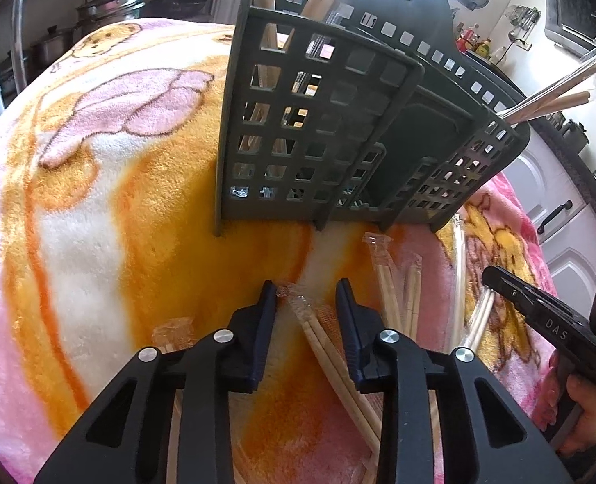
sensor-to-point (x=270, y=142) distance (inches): 3.6
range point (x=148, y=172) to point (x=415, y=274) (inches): 7.1
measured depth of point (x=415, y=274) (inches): 6.0
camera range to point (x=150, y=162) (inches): 5.4
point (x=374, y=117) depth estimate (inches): 3.4
